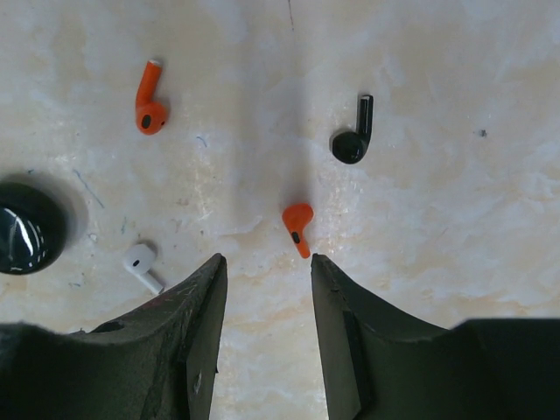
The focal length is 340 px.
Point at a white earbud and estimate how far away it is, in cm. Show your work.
Pixel: (138, 258)
Edge pixels: (138, 278), (155, 258)
Size in the image = √((155 − 138)² + (278 − 258)²) = 26 px
Physical size ≈ 1.4 cm
Distance from the camera = focal length × physical size / size in the image = 340 × 1.4 / 26 = 18.3 cm
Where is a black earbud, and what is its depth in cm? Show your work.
Pixel: (351, 144)
Edge pixels: (340, 160), (373, 108)
Size in the image = √((373 − 340)² + (160 − 108)²) = 62 px
Physical size ≈ 2.9 cm
Distance from the camera = focal length × physical size / size in the image = 340 × 2.9 / 62 = 15.9 cm
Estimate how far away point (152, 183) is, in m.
0.177
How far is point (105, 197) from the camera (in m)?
0.180
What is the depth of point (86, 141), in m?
0.168
